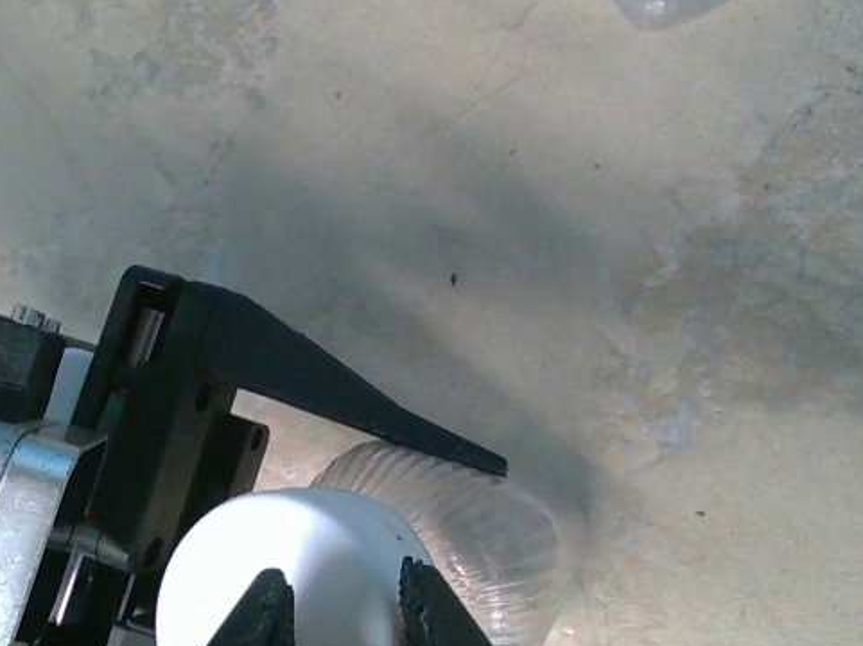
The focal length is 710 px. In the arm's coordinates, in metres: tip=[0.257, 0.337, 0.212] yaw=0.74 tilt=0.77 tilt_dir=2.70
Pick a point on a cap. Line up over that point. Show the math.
Cap: pixel (214, 603)
Where the gripper would land: (353, 601)
Offset right in the picture: about -0.022 m
Offset up in the picture: about -0.002 m
Picture right, in the arm's axes = (cos(yaw), sin(yaw)) = (cos(0.74), sin(0.74)) = (0.738, 0.674)
Picture up, in the arm's axes = (-sin(yaw), cos(yaw)) = (-0.674, 0.738)
Move = offset right * picture right + offset up * picture up = -0.022 * (0.738, 0.674) + (-0.002) * (-0.674, 0.738) = (-0.015, -0.016) m
New position = tip + move = (0.257, 0.337) + (-0.015, -0.016) = (0.242, 0.321) m
Distance to move = sqrt((-0.015)^2 + (-0.016)^2) = 0.022 m
Lined up already (within 0.02 m)? 0.022 >= 0.02, so no
